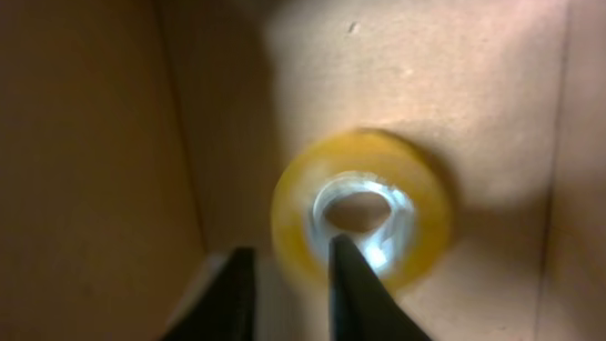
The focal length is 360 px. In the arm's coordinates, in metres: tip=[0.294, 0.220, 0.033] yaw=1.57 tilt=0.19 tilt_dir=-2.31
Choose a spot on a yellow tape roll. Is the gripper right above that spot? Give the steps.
Yellow tape roll: at (364, 153)
Where the gripper would land: (302, 202)
Offset right in the image ≈ 0.021 m
Offset up in the image ≈ 0.020 m
Image right, in the arm's axes = (cos(yaw), sin(yaw)) = (cos(1.57), sin(1.57)) = (0.001, 1.000)
Image up, in the arm's axes = (-sin(yaw), cos(yaw)) = (-1.000, 0.001)
Move = offset right * image right + offset up * image up = 0.021 * (0.001, 1.000) + 0.020 * (-1.000, 0.001) = (-0.020, 0.021) m
New position = tip + move = (0.294, 0.220) + (-0.020, 0.021) = (0.274, 0.241) m
Length of the move = sqrt((-0.020)^2 + 0.021^2) = 0.029 m
Lined up (within 0.02 m)? 0.029 >= 0.02, so no
